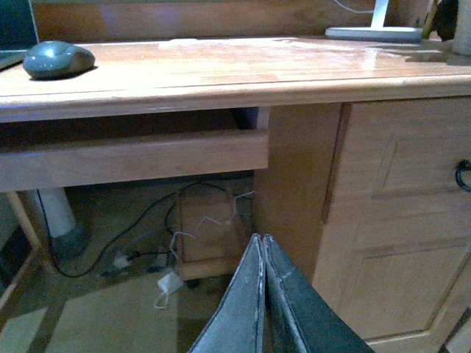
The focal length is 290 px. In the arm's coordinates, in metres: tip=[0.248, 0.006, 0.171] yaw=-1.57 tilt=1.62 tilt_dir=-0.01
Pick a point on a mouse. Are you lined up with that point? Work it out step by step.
Mouse: at (53, 59)
Where the gripper would land if lowered straight down: (258, 264)
Gap right in the picture ≈ -0.225 m
Gap up in the picture ≈ 0.297 m
Picture right, in the arm's axes = (cos(yaw), sin(yaw)) = (cos(-1.57), sin(-1.57)) = (0.001, -1.000)
Picture up, in the arm's axes = (-sin(yaw), cos(yaw)) = (1.000, 0.001)
Move = gap right × picture right + gap up × picture up = -0.225 × (0.001, -1.000) + 0.297 × (1.000, 0.001) = (0.297, 0.225) m
Target = tip + move = (0.248, 0.006) + (0.297, 0.225) = (0.545, 0.231) m
Length of the move = √(0.297² + 0.225²) = 0.373 m
Lined up (within 0.02 m)? 0.373 ≥ 0.02, so no
